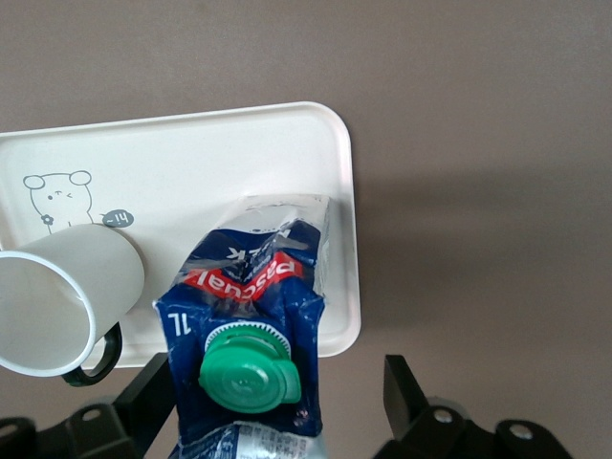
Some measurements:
Should a gripper that must stay clear of the cup avoid moving right from the green cap at (250,375), as seen by the camera?
A. no
B. yes
A
Tap the cup on its right side, camera view. Does the cup end up farther or closer, relative to the green cap at (250,375)?
A. closer
B. farther
B
